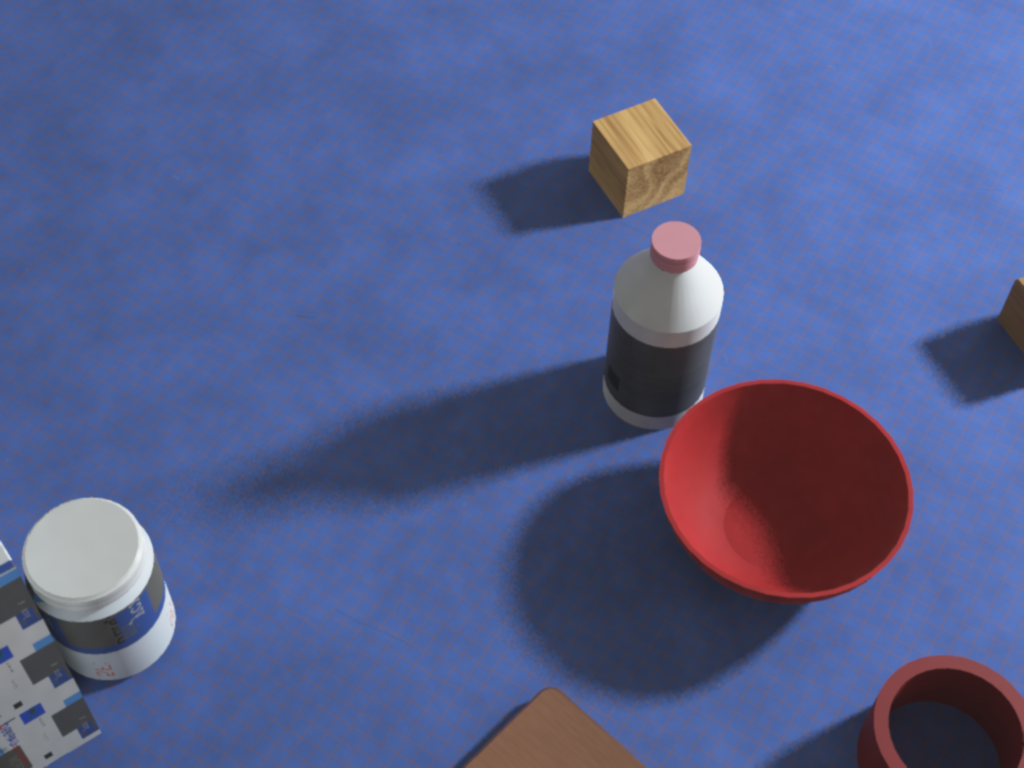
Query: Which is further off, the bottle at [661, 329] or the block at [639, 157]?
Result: The block is the more distant one.
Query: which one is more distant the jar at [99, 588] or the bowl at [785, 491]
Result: Farther: the bowl
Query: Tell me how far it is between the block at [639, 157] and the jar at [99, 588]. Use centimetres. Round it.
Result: I get 50 centimetres.
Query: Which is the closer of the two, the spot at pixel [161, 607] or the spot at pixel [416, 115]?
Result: Looks like the spot at pixel [161, 607].
